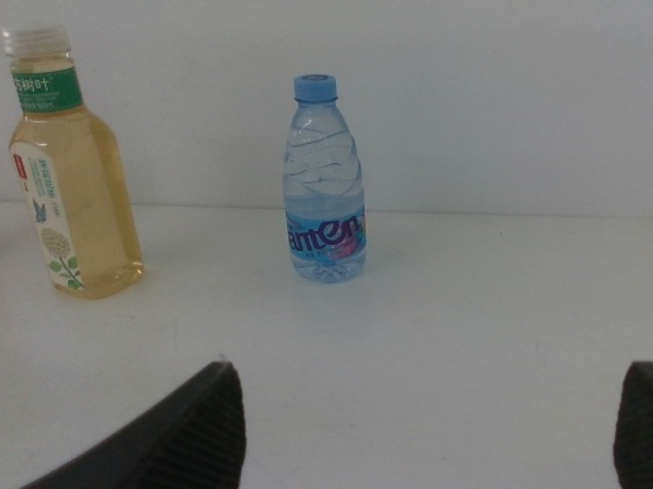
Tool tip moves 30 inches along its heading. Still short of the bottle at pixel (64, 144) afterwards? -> no
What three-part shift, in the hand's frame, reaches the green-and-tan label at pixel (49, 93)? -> Go 9.8 inches to the left, 1.0 inches up and 13.1 inches forward.
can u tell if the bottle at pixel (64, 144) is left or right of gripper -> Should be left.
